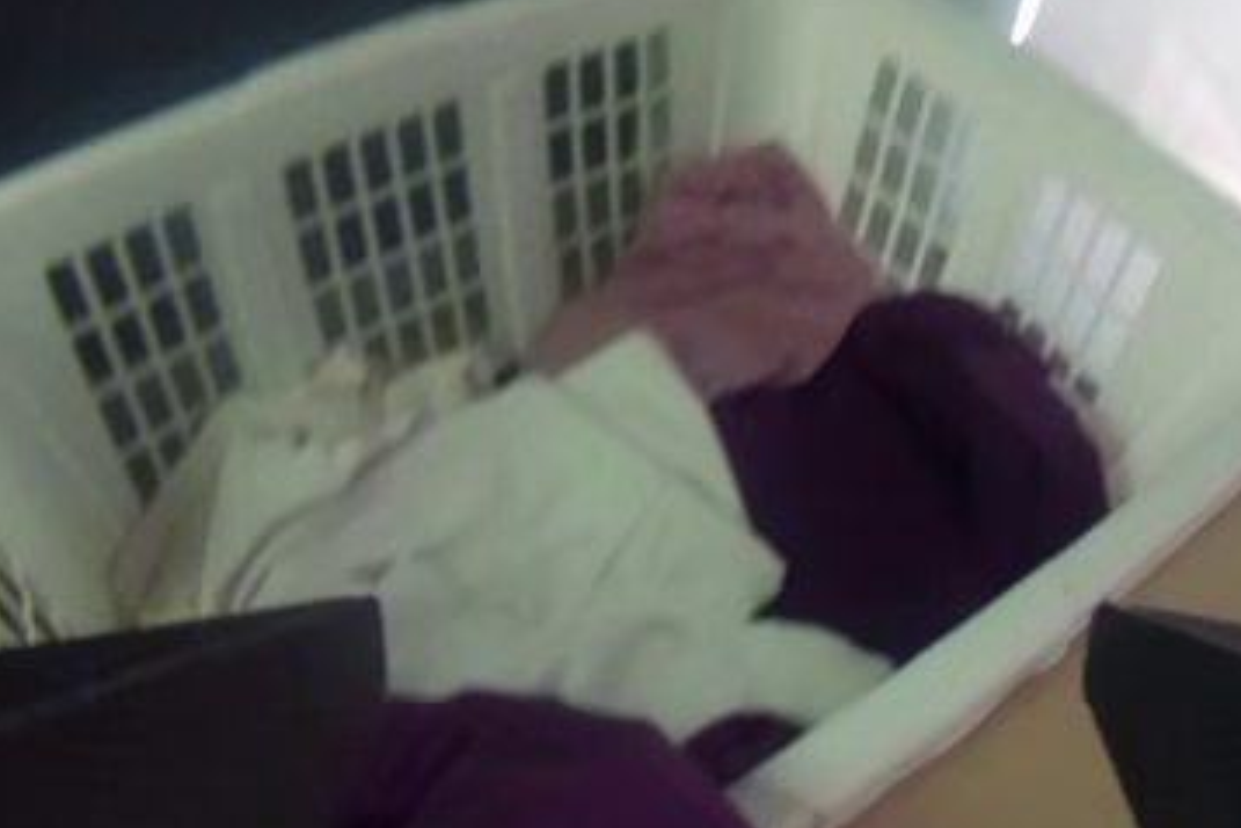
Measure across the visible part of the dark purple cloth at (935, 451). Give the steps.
Real size ≈ 15.8 cm
Opposite edges: (778, 552), (1047, 380)
Size in pixels = sqrt((1047 - 778)^2 + (552 - 380)^2) = 319 px
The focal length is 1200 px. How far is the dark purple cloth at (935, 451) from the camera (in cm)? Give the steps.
Depth = focal length * real size / size in pixels = 1200 * 15.8 / 319 = 59.4 cm
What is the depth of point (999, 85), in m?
0.59
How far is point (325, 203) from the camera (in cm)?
57.7
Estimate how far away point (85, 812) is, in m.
0.06
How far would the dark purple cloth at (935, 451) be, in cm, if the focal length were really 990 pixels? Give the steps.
Depth = focal length * real size / size in pixels = 990 * 15.8 / 319 = 49.0 cm
